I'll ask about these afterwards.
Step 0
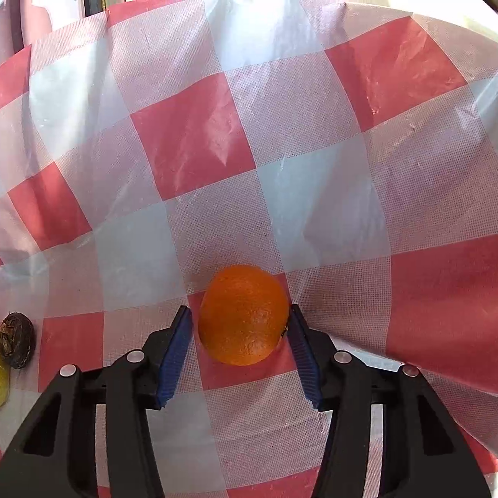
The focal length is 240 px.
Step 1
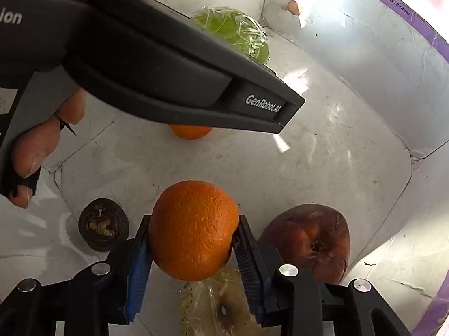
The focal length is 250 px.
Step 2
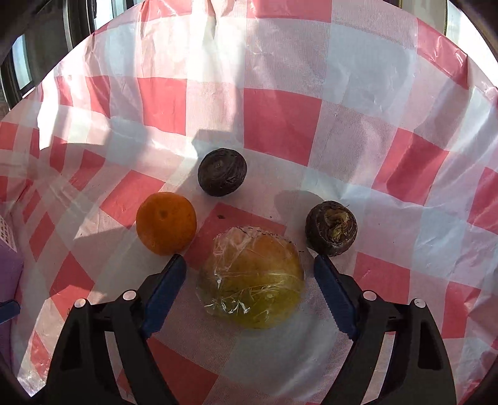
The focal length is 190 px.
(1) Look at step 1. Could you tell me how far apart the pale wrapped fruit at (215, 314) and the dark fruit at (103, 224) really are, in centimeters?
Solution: 10.1
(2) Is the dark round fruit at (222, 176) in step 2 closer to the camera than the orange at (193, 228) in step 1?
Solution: No.
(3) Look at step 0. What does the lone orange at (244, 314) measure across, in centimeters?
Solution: 3.8
